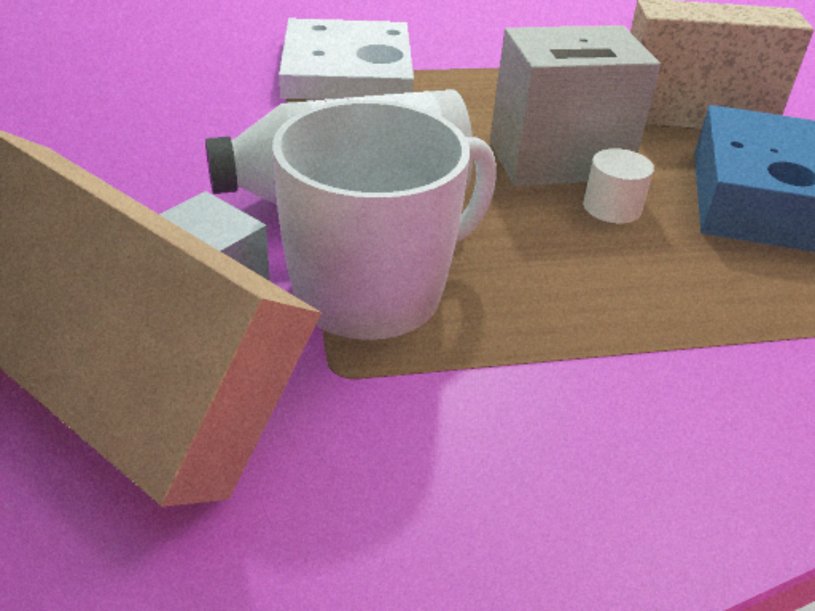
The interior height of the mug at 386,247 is 3.0 in.
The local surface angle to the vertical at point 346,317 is 8 degrees.
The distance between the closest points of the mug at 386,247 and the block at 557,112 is 2.9 in.
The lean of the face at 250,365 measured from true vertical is 0 degrees.
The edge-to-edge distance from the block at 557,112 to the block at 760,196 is 1.6 in.
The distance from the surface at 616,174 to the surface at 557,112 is 2.0 in.
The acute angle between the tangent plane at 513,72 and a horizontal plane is 90 degrees.
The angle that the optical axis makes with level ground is 40 degrees.
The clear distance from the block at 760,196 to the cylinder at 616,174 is 1.3 in.
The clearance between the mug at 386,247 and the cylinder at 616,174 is 3.2 in.
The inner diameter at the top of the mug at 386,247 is 3.1 in.
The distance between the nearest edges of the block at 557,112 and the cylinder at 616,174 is 0.5 in.
